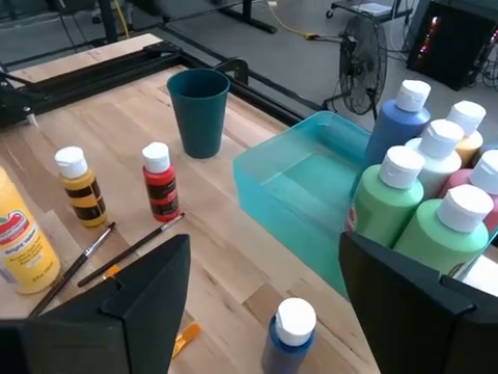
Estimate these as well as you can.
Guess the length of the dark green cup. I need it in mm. around 120 millimetres
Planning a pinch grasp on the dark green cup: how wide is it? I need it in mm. around 67 millimetres
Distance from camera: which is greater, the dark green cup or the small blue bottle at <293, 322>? the dark green cup
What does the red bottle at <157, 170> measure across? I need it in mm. around 33 millimetres
